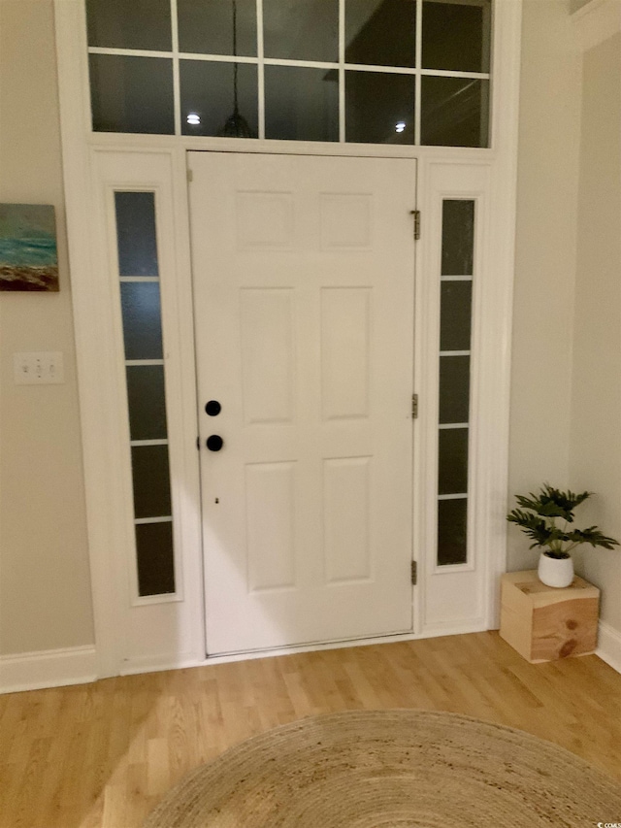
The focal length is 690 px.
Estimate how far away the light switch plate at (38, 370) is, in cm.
249.6
